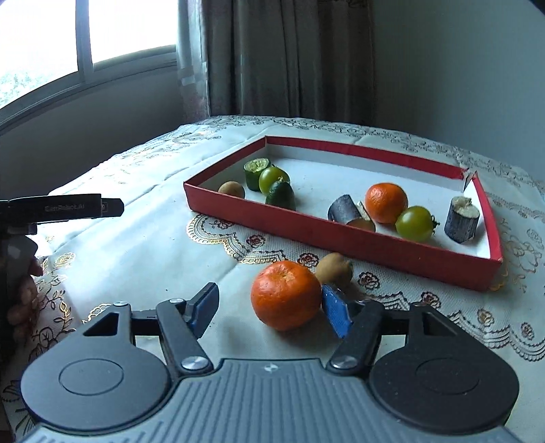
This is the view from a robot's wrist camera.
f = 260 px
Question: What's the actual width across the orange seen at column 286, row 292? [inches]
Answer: 1.6 in

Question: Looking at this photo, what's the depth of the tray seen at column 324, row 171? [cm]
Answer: 33.7 cm

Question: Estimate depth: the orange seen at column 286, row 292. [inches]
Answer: 5.5 in

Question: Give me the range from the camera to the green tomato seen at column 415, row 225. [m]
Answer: 0.195 m

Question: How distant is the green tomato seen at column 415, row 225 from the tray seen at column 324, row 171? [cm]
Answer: 16.9 cm

